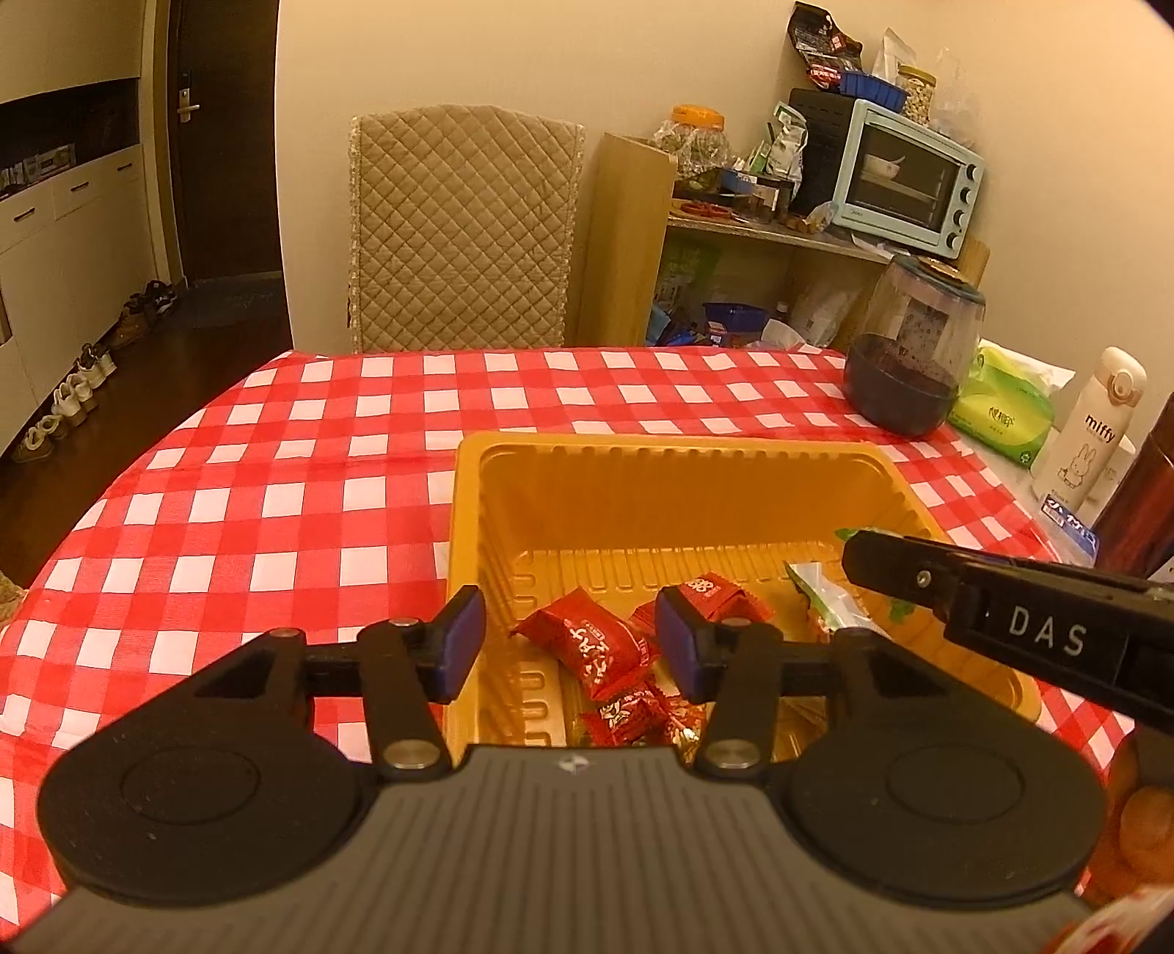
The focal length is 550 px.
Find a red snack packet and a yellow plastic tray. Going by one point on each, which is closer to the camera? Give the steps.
Red snack packet: at (605, 654), depth ≈ 23.5 cm
Yellow plastic tray: at (621, 518), depth ≈ 31.7 cm
Comparison: 23.5 < 31.7
Closer: red snack packet
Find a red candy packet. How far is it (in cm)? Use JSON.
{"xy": [715, 597], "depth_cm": 26.7}
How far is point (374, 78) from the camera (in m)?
0.894
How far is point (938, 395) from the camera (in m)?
0.432
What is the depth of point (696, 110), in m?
0.954
